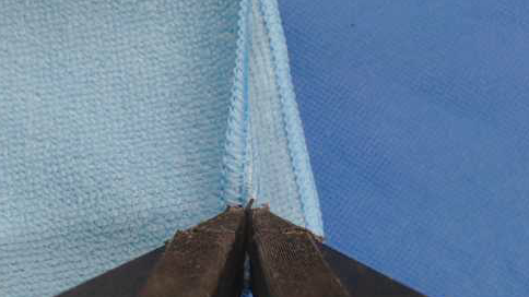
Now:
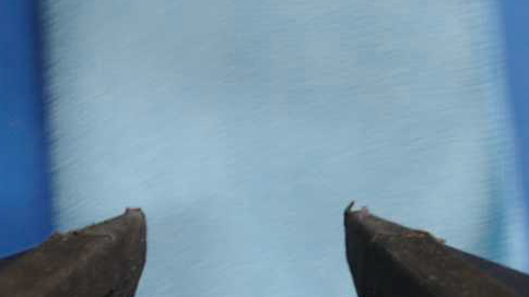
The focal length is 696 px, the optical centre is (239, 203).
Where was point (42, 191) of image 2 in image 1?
out of view
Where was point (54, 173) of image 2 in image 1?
out of view
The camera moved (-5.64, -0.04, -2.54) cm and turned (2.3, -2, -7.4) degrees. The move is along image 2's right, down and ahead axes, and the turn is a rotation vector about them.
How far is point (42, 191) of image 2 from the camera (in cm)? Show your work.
Match in image 1: out of view, so can't triangulate
Estimated depth ≈ 22.4 cm
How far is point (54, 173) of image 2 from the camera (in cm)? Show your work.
Match in image 1: out of view, so can't triangulate
Estimated depth ≈ 22.3 cm
